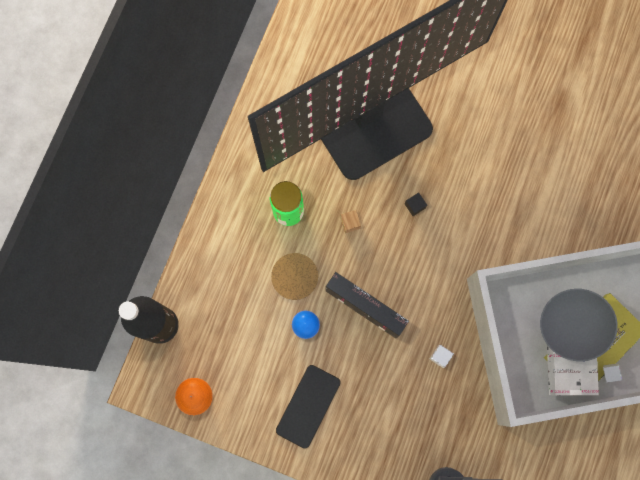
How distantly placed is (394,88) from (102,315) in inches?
48.14

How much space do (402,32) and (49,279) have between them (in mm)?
1021

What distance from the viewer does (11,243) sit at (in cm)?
168.1

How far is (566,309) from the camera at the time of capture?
166.4cm

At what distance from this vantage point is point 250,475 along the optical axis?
2554mm

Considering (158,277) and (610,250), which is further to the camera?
(158,277)

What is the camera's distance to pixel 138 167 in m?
2.268

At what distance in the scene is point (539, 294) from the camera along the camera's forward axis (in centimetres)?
176.4

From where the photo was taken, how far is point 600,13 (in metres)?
1.879

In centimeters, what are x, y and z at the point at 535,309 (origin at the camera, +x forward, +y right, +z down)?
(175.9, 44.2, 14.3)

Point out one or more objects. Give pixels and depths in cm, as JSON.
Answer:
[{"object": "jar", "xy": [287, 203], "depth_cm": 165.7}, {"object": "block", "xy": [350, 221], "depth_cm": 176.3}]

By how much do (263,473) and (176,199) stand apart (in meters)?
0.885

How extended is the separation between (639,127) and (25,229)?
4.243 feet

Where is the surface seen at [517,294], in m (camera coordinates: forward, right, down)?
(1.764, 0.406, 0.112)

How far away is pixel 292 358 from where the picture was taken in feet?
5.723

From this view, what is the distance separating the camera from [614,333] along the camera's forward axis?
5.310 ft

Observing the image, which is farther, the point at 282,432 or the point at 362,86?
the point at 282,432
